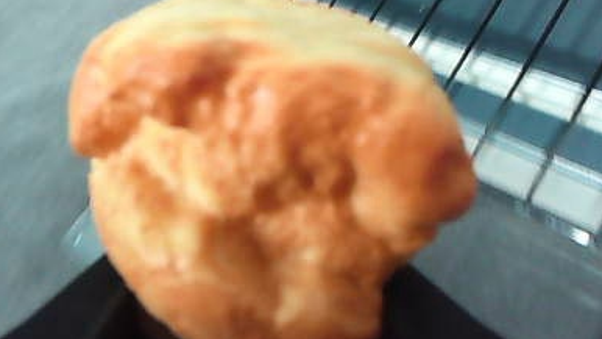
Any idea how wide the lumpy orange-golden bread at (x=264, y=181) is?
roughly 0.045 m

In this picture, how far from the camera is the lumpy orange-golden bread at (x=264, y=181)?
roughly 0.076 m

